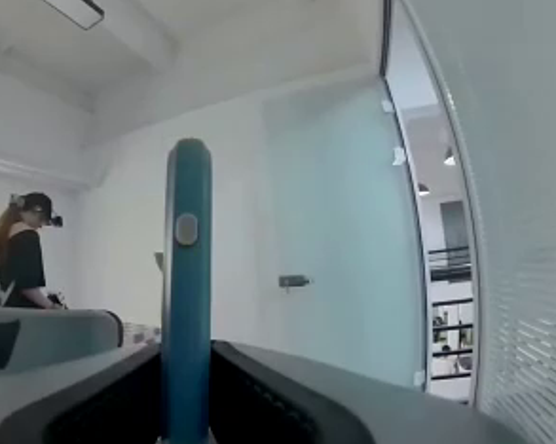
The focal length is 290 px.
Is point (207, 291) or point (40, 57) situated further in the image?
point (40, 57)

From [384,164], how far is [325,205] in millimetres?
509

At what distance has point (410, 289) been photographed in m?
1.91

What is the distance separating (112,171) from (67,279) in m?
1.31

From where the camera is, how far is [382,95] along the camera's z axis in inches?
82.79

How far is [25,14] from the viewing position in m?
1.53

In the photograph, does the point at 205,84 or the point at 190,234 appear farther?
the point at 205,84

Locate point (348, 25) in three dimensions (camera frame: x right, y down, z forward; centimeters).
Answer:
(70.9, -170.5, 229.8)

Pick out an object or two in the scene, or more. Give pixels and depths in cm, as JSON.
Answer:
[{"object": "utility knife", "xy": [186, 295], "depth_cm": 8.9}]

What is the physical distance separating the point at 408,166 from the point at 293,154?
829mm

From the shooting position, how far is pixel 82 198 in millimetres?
2681

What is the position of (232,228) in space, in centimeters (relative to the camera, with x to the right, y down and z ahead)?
(-34.7, 5.3, 221.3)

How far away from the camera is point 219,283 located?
216.8 cm

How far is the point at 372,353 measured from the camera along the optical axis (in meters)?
1.88

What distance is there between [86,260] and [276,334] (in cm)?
208.1

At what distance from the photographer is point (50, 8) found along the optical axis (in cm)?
161.1

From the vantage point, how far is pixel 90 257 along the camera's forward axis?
99.72 inches
